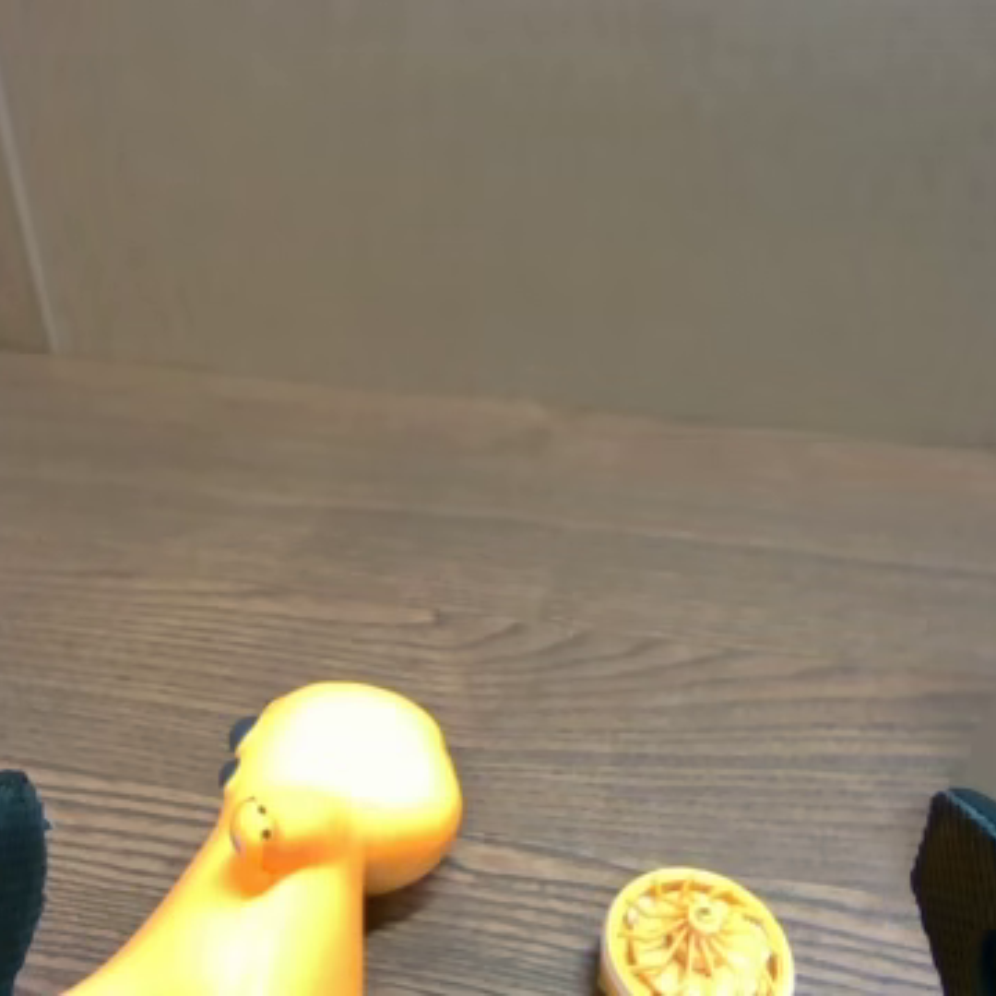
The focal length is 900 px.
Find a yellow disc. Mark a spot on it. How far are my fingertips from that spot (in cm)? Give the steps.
Where the fingertips would meet: at (479, 819), depth ≈ 9.5 cm
Yellow disc: at (690, 930), depth ≈ 24.8 cm
Forward = object depth − fingertip depth = 24.8 − 9.5 = 15.3 cm
Right of the fingertips ≈ 5.7 cm
Down from the fingertips ≈ 8.5 cm
Distance = √(forward² + right² + down²) = √(15.3² + 5.7² + 8.5²) = 18.4 cm
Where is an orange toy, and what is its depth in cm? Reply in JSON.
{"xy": [338, 814], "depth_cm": 23.1}
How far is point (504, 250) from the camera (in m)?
0.57
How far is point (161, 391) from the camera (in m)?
0.62
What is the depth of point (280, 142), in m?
0.56
